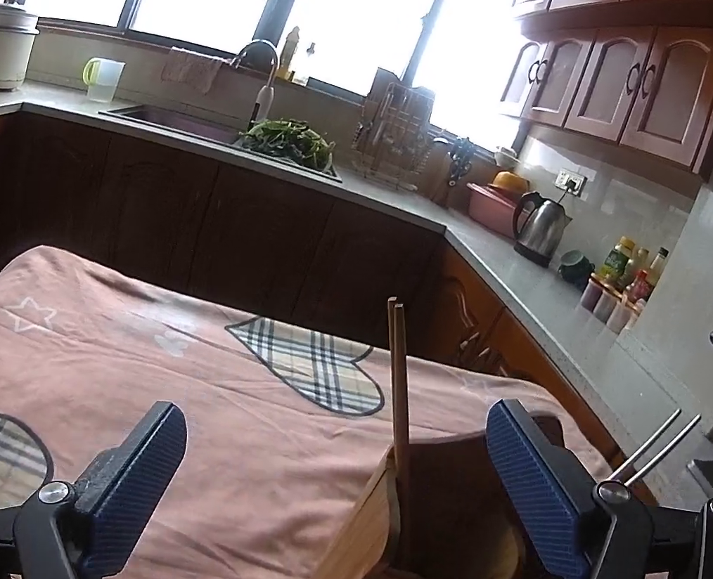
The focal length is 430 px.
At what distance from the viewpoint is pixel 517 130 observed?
198.8 centimetres

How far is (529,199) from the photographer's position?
57.46 inches

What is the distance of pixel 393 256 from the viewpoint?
1361mm

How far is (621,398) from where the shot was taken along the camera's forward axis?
0.634m

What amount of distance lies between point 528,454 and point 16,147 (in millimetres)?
1526

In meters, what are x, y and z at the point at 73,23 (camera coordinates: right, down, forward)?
(-1.288, -1.239, 1.406)

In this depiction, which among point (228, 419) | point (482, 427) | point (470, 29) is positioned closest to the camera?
point (228, 419)

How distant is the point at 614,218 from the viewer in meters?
1.330

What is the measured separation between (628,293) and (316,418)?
1.053m

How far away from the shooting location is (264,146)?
1362 millimetres

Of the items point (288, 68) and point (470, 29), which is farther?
point (470, 29)

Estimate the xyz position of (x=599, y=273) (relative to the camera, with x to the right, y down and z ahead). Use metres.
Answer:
(0.800, -0.050, 1.270)

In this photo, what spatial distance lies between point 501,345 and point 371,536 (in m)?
0.807

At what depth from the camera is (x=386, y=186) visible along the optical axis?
1588 mm

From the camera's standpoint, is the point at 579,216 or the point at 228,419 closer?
the point at 228,419

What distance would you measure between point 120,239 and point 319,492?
1.182 m

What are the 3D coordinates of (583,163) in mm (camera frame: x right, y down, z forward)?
(931, -507, 1542)

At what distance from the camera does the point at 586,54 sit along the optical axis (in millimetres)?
1194

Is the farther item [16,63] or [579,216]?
[579,216]

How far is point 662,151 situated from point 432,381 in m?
0.870

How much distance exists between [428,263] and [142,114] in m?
1.131

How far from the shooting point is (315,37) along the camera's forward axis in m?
1.700

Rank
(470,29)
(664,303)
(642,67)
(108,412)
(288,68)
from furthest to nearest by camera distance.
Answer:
(470,29) > (288,68) > (642,67) > (664,303) > (108,412)
